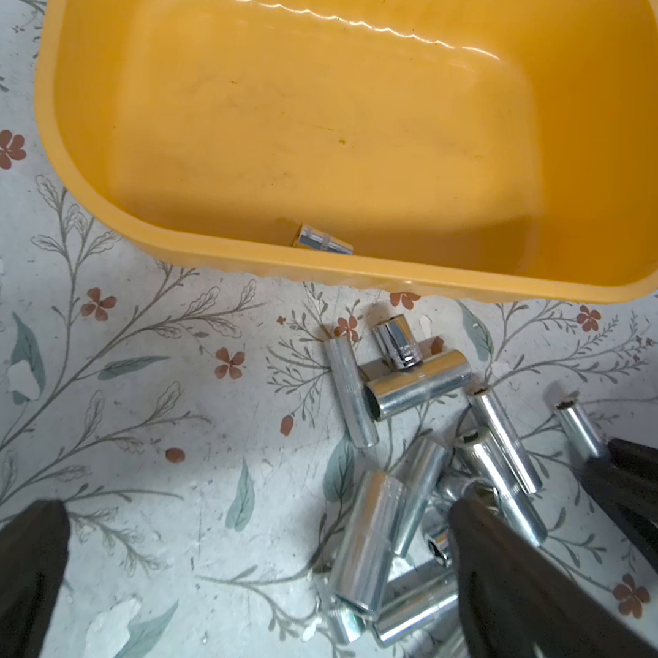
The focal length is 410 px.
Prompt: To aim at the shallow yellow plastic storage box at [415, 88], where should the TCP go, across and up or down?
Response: 7.8 centimetres to the right, 7.8 centimetres up

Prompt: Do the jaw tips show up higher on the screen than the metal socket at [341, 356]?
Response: no

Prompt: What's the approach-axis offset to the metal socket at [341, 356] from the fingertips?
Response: 8.9 centimetres

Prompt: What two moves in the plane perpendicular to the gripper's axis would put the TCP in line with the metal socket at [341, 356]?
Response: 3.2 centimetres to the right, 2.1 centimetres down

